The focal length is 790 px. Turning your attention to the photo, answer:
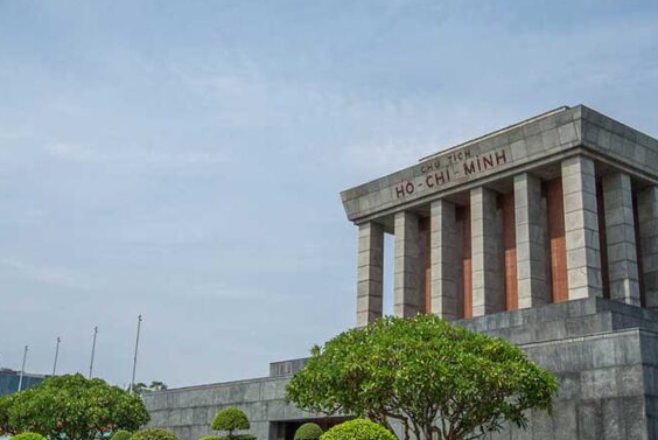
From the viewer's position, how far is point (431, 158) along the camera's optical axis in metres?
39.6

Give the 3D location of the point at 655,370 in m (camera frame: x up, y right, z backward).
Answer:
(-4.57, 9.89, -23.52)

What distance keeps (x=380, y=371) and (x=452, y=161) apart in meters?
18.7

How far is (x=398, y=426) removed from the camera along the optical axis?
95.0ft

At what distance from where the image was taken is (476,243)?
37.1 meters

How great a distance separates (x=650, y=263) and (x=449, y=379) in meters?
18.5

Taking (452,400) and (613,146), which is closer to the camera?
(452,400)

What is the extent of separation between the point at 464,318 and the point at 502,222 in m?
5.07

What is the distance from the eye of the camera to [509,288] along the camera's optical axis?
3716 centimetres

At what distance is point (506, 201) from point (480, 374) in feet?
60.2

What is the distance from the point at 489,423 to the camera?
2420 centimetres

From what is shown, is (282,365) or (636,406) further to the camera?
(282,365)

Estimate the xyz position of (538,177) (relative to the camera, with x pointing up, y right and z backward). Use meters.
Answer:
(1.93, 9.69, -36.22)

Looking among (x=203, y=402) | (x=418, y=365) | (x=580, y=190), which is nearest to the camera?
(x=418, y=365)

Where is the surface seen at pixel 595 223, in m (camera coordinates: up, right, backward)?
(-0.15, 11.22, -32.83)

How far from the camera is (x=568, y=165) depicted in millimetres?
33727

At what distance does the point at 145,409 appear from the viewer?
43.8 meters

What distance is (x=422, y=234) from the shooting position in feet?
139

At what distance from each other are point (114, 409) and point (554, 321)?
24.9 meters

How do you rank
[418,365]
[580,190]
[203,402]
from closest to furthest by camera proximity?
[418,365]
[580,190]
[203,402]

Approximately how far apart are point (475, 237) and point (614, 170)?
6941 millimetres

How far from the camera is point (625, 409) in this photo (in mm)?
23222

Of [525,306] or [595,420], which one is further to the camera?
[525,306]
